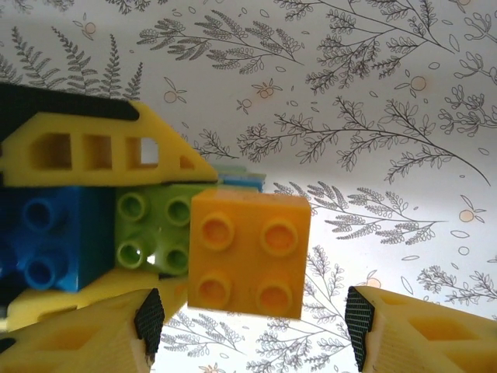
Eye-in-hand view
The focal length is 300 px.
Input: distance left right from fingers to the blue brick @ (56, 229)?
A) left: 2 in
B) right: 2 in
Output: A
Input: distance gripper fingertips→the orange lego brick @ (249, 237), in inches? A rough figure will do.
Output: 1 in
Input: what depth is the blue brick @ (56, 229) at
A) 5 in
B) 3 in
Output: B
